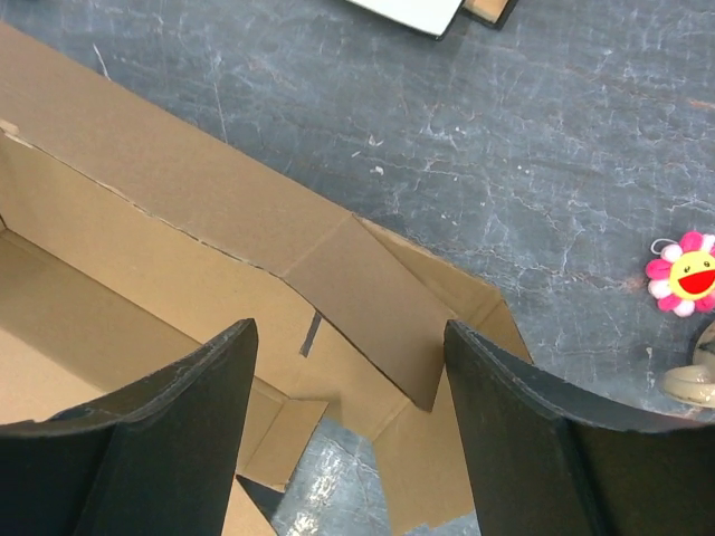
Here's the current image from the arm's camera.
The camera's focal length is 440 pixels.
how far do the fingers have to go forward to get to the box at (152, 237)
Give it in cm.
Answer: 10 centimetres
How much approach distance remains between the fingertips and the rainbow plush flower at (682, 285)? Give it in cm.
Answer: 13 centimetres
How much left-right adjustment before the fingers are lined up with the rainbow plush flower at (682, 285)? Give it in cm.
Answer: right 26 centimetres
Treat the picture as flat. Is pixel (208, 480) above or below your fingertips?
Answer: below
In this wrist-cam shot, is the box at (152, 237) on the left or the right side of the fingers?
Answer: left
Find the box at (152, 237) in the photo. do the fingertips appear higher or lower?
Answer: lower
